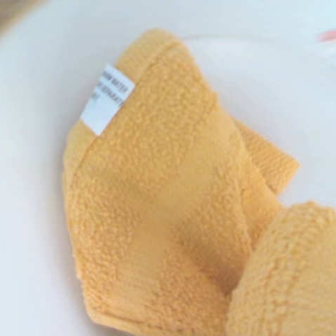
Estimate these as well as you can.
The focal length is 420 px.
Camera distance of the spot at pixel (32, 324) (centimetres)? 15.7 cm
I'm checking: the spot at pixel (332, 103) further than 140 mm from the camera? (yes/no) Yes
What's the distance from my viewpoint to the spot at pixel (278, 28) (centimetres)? 22.2 cm
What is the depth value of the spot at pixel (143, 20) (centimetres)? 20.3 cm
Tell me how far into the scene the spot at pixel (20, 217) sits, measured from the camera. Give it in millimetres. 167 mm
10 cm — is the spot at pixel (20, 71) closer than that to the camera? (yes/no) No
